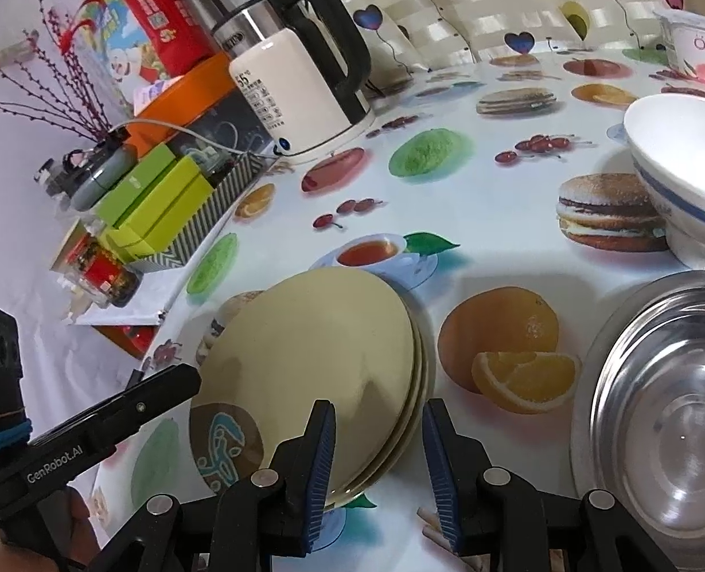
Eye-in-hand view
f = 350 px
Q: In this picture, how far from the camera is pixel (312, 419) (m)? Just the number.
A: 0.10
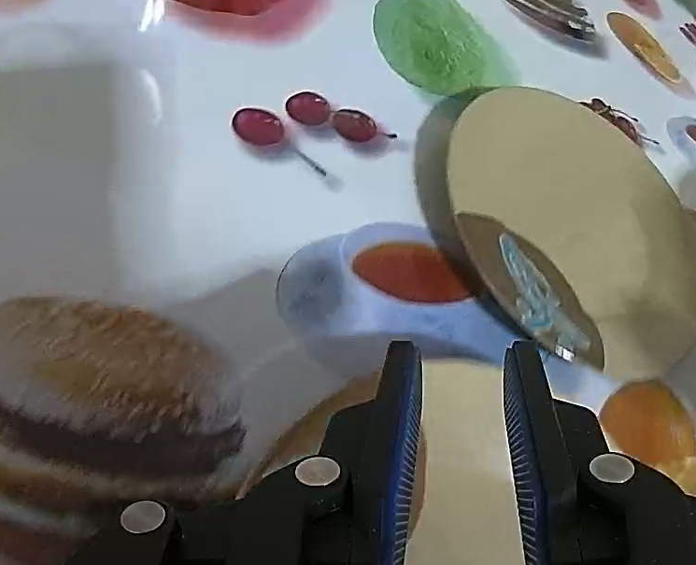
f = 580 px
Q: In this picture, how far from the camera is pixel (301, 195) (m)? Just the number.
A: 0.21
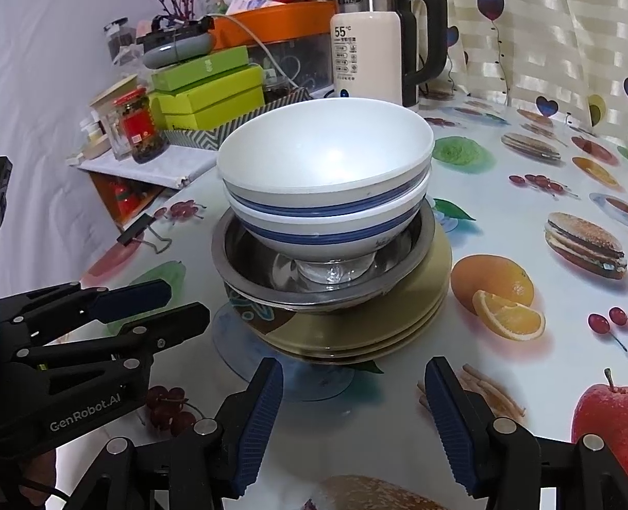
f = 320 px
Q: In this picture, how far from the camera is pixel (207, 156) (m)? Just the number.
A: 0.46
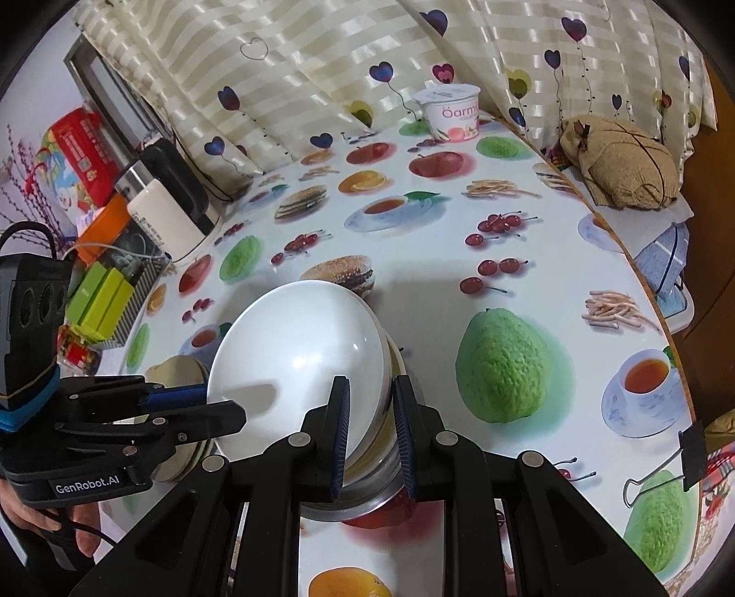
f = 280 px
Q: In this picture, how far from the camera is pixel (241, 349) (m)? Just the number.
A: 0.17
